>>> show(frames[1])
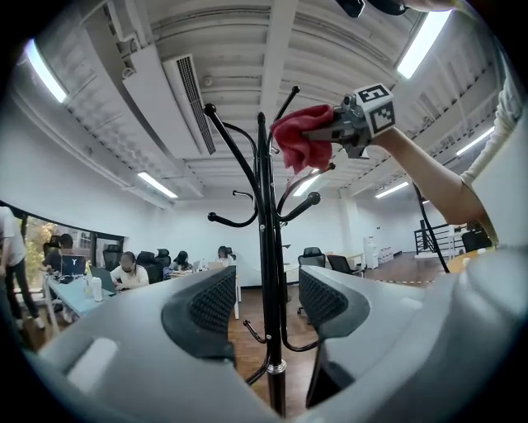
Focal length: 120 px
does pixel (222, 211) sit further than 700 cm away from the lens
nope
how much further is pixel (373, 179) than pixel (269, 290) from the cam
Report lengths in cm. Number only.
258
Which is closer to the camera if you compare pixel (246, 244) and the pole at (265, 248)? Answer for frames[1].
pole at (265, 248)
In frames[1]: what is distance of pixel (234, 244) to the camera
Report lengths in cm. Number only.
321
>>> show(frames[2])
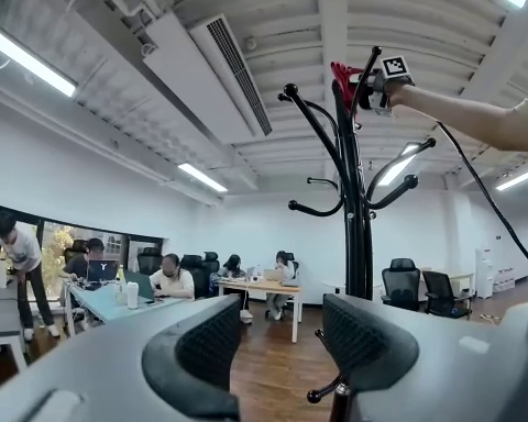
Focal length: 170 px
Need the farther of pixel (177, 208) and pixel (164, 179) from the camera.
pixel (177, 208)
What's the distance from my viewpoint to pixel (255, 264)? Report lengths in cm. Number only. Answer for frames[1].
315
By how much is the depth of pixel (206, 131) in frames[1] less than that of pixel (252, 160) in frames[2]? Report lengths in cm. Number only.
183
